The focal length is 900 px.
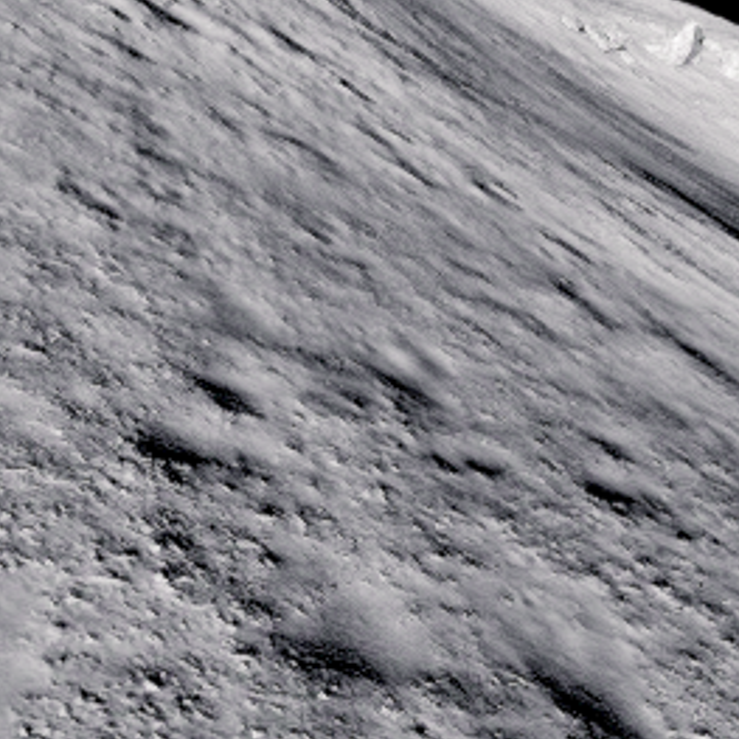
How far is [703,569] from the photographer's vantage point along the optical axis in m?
7.90

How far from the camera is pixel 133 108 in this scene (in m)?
13.4

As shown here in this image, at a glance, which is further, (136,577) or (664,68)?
(664,68)

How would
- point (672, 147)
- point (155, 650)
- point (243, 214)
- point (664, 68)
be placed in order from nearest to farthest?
point (155, 650) → point (243, 214) → point (672, 147) → point (664, 68)

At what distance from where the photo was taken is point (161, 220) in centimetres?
1058

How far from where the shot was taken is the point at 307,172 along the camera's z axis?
45.5 feet

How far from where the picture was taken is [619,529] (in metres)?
8.04

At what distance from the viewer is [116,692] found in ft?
16.0

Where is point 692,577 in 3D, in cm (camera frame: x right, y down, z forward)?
(296, 188, 770)

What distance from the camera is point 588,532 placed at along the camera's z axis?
25.6ft

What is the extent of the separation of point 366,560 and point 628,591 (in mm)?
2331

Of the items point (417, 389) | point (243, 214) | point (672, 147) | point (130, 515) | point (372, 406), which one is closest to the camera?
point (130, 515)

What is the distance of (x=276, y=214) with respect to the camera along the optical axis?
12.0 m

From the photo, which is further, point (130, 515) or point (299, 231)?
point (299, 231)

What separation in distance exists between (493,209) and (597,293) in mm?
2775

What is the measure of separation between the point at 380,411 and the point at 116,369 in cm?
225

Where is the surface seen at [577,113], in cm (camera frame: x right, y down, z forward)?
(722, -845, 3166)

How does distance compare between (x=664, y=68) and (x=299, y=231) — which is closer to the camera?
(x=299, y=231)

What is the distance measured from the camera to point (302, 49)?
20309 mm

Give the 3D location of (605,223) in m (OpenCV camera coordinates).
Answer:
(4.91, -2.93, 18.70)

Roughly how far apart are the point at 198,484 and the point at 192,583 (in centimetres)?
105

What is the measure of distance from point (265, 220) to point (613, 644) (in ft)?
23.4

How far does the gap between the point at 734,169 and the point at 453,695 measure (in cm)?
4205
